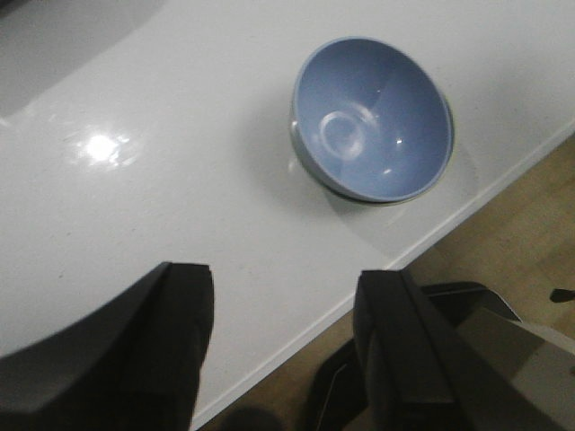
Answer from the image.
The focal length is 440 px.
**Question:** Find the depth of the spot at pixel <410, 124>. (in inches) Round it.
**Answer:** 15

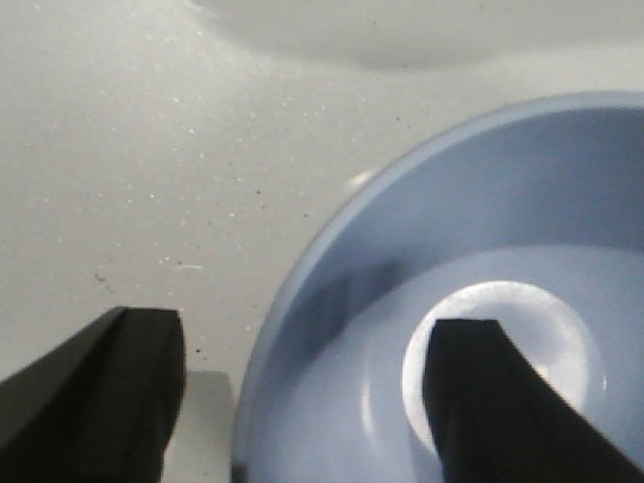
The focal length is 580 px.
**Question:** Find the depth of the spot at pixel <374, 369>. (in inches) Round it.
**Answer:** 6

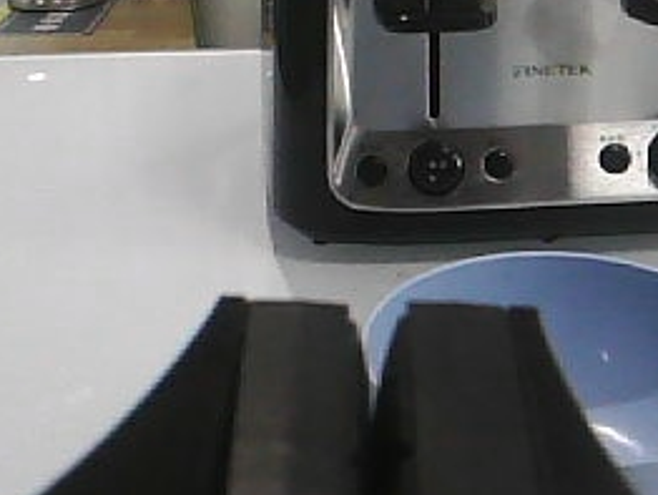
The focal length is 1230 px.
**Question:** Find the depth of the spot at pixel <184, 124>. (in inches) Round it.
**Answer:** 31

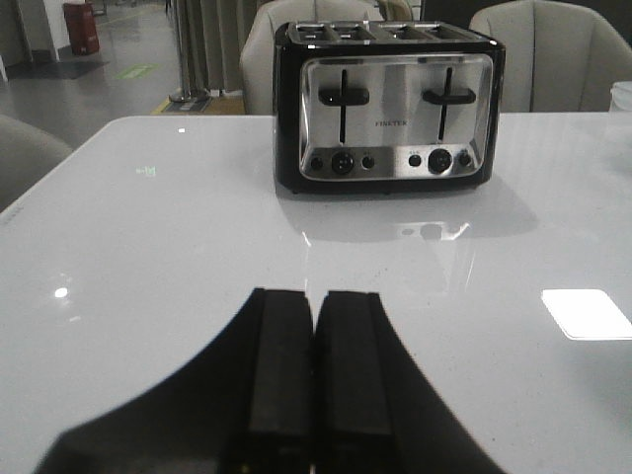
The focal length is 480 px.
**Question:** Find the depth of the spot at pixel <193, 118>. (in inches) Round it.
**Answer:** 35

